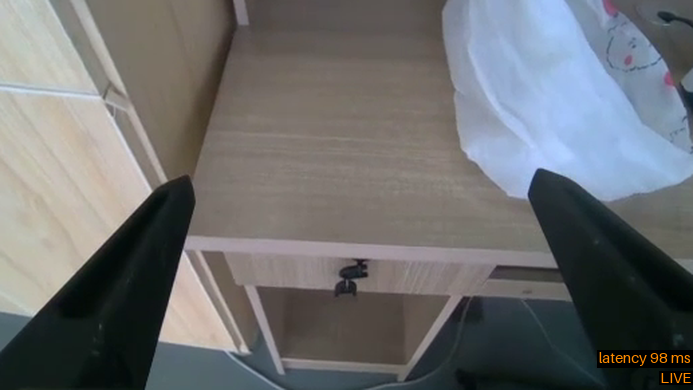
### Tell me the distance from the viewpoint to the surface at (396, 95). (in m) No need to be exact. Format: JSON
{"answer_m": 0.52}

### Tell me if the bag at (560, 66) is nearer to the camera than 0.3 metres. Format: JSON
{"answer": false}

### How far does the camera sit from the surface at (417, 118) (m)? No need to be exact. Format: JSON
{"answer_m": 0.50}

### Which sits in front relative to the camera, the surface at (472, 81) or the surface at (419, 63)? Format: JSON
{"answer": "surface at (472, 81)"}

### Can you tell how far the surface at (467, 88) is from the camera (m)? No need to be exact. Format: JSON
{"answer_m": 0.47}

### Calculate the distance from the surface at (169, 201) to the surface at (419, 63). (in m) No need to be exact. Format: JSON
{"answer_m": 0.49}

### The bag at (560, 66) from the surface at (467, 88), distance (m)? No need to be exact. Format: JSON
{"answer_m": 0.10}

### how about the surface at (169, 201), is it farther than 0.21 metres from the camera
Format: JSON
{"answer": false}

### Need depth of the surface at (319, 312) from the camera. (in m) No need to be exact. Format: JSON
{"answer_m": 0.95}

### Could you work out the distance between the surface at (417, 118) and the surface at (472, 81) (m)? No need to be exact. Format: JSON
{"answer_m": 0.07}

